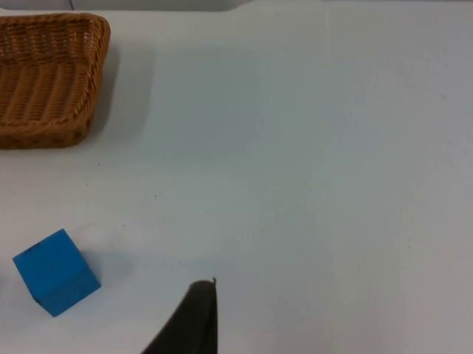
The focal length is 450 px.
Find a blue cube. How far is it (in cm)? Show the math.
Pixel: (55, 271)
Edges: (37, 244), (75, 303)
Span in pixels = sqrt((75 - 37)^2 + (303 - 244)^2) = 70 px
Real span: about 6.5 cm
Distance = focal length * real span / span in pixels = 450 * 6.5 / 70 = 41.8 cm
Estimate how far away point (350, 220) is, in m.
0.46
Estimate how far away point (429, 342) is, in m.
0.39
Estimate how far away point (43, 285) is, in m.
0.38
